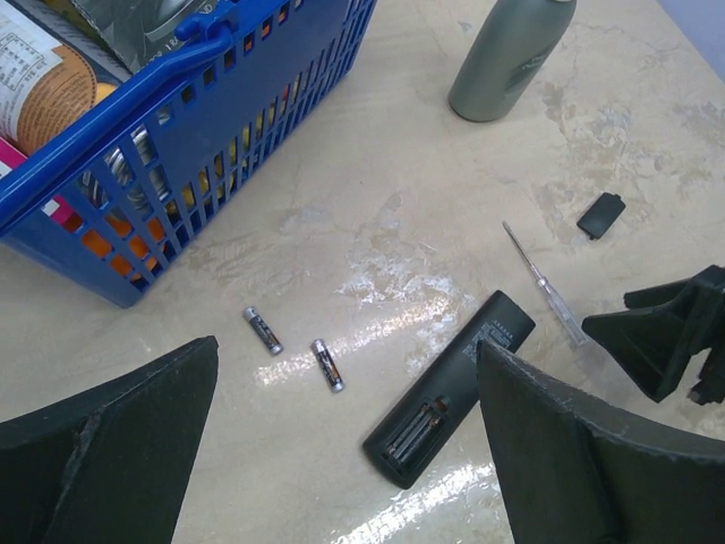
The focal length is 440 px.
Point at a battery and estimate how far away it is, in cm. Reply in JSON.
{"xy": [318, 346], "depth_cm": 35.1}
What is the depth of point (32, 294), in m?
0.32
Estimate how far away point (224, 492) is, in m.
0.30
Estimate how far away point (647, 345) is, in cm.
29.9
